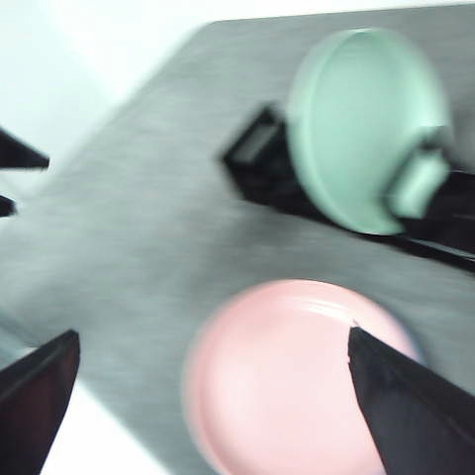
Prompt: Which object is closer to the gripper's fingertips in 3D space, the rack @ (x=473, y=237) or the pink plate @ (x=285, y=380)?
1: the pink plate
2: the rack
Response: 1

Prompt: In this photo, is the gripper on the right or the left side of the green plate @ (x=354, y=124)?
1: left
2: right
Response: 1

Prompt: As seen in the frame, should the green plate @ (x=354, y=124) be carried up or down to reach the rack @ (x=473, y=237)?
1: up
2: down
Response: 2

